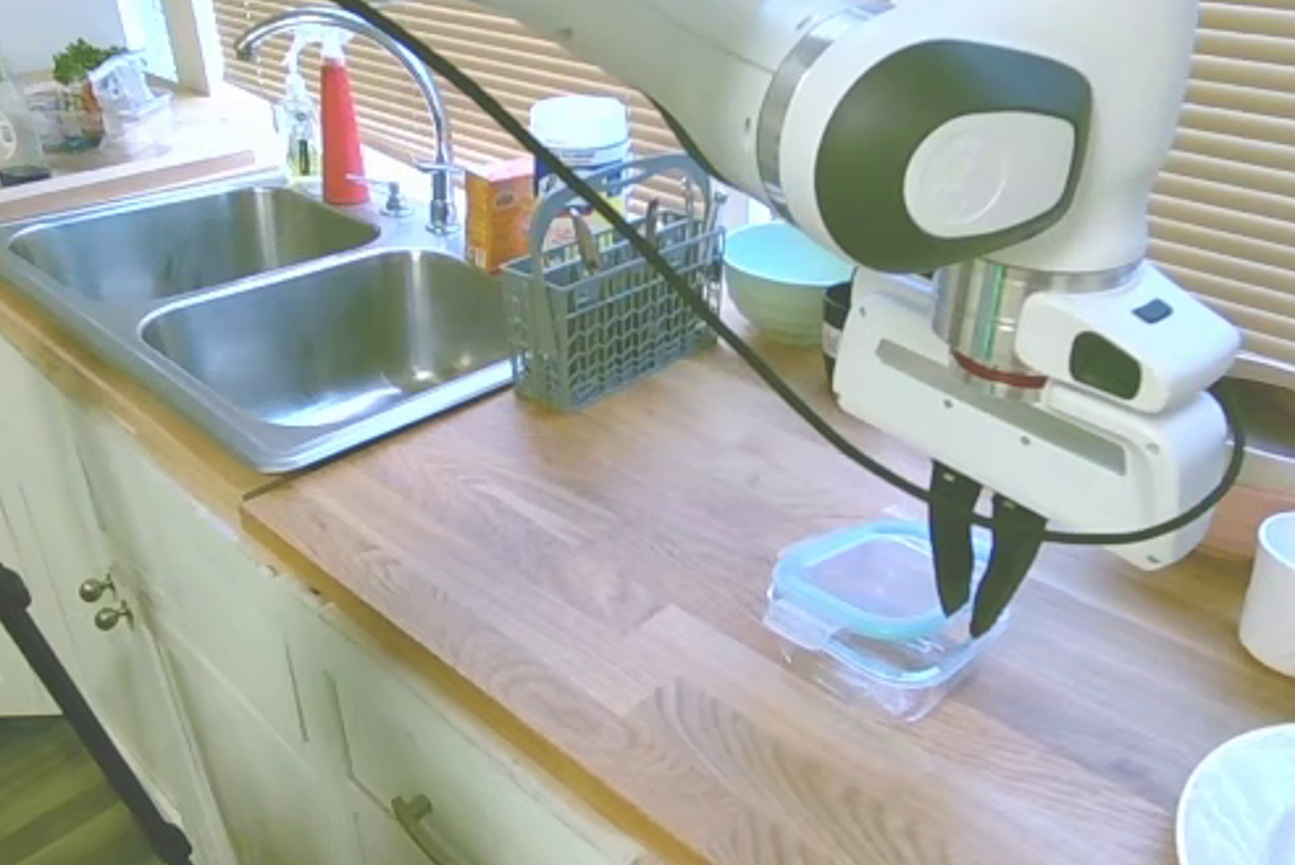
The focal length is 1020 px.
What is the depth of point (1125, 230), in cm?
41.2
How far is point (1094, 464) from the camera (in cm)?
44.8
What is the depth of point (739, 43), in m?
0.41
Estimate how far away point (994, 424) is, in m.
0.48
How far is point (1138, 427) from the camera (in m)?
0.42
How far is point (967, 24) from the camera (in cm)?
35.2
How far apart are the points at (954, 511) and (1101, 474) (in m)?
0.10
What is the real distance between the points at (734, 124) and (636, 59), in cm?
5.1
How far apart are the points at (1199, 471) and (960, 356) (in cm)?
11.2
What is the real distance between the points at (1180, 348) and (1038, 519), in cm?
12.7
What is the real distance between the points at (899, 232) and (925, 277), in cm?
15.2
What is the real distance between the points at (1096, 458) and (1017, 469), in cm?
4.2
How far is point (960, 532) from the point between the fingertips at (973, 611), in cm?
5.5
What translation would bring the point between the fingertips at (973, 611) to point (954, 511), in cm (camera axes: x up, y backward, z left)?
5.7, 2.8, 1.8
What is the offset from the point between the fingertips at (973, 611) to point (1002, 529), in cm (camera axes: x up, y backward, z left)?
4.9, 4.9, 0.1
